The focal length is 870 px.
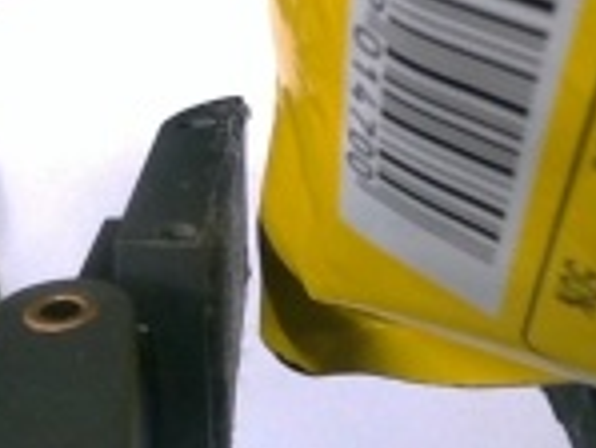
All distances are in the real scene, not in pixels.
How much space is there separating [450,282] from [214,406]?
3.0 centimetres

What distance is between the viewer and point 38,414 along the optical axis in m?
0.06

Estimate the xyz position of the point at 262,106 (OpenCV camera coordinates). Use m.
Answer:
(-0.012, -0.041, 0.301)

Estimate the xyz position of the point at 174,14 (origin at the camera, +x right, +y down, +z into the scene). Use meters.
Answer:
(-0.052, -0.088, 0.355)

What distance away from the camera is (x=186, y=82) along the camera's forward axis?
32.6cm

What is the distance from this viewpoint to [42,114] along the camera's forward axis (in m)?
0.35

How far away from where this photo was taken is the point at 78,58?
36.1cm

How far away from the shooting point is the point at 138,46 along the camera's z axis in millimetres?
351

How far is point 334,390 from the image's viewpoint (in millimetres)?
231

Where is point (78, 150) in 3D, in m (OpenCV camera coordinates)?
(-0.082, -0.028, 0.326)

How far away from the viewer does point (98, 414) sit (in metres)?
0.06

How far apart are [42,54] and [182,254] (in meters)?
0.32

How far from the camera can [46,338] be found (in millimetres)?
72

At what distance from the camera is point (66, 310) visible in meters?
0.08
